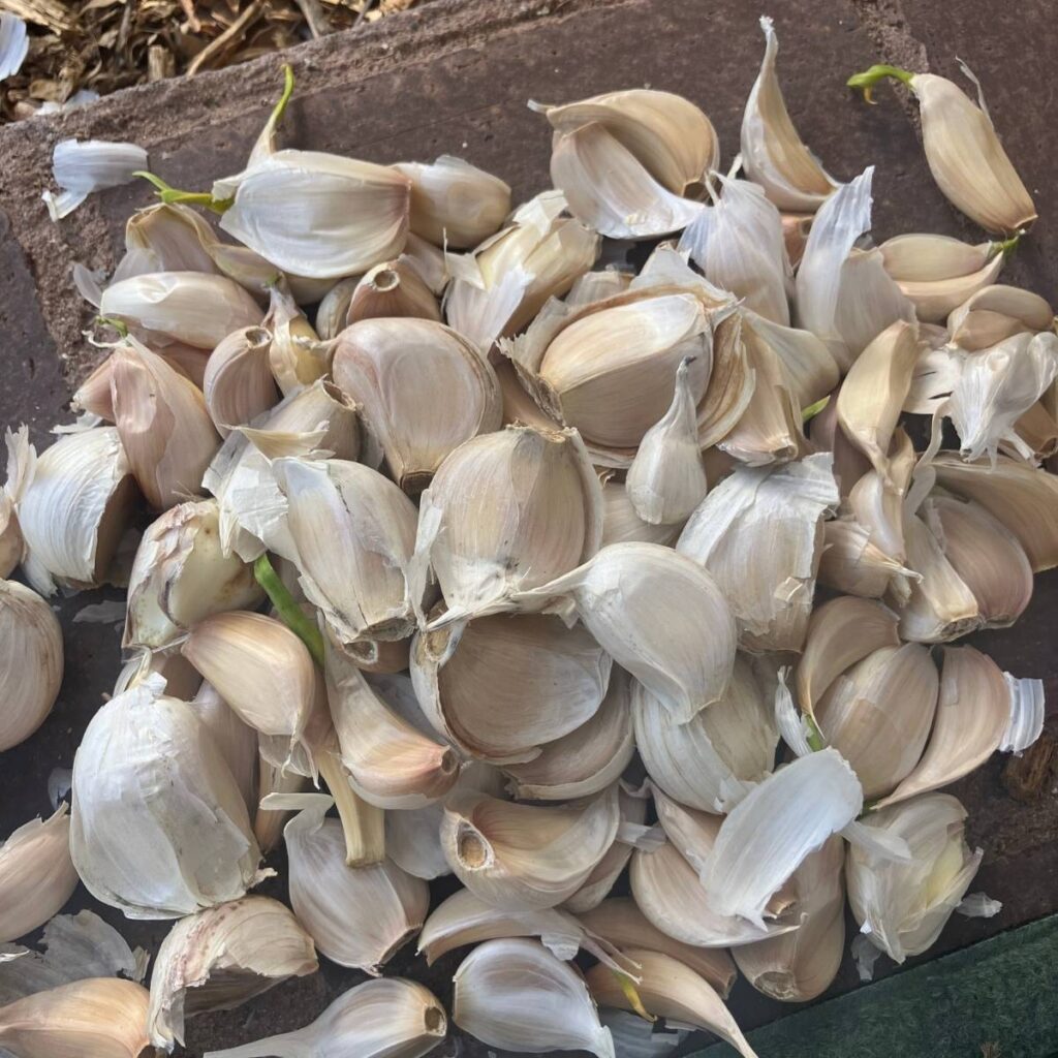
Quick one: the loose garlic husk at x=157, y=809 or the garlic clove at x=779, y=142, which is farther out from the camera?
garlic clove
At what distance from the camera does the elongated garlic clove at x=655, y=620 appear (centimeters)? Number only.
25.7
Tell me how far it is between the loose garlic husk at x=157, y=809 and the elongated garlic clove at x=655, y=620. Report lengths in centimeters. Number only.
8.5
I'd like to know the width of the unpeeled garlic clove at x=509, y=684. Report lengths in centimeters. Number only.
2.3
